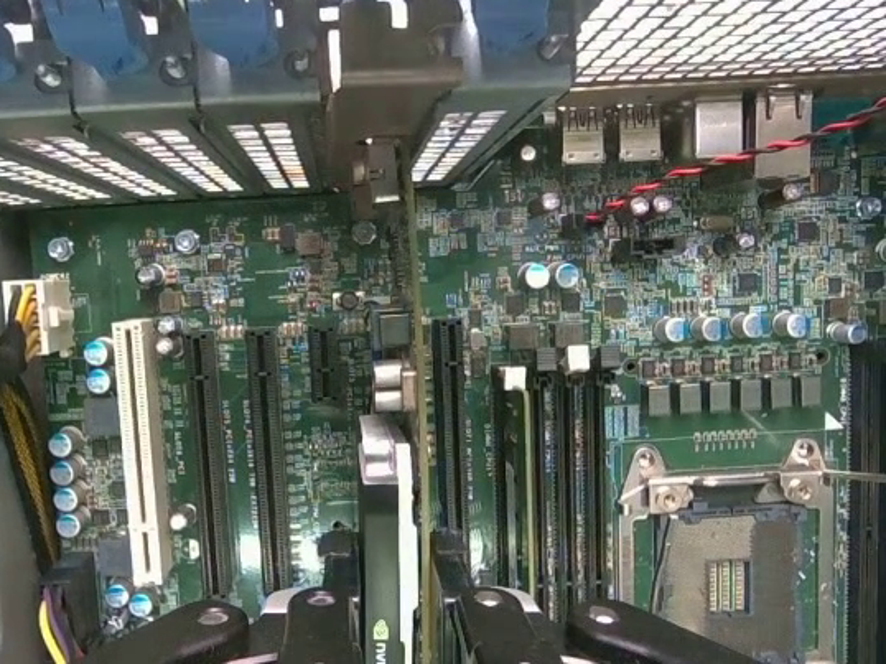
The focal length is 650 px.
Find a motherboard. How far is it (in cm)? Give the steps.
Location: (639, 369)
Edge pixels: (73, 353), (854, 415)
Apparent size = sqrt((854 - 73)**2 + (415 - 353)**2) = 783 px
Actual size ~ 26.8 cm
Depth = focal length * actual size / apparent size = 650 * 26.8 / 783 = 22.2 cm
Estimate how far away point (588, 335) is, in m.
0.22
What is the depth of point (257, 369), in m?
0.21
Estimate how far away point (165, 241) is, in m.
0.21
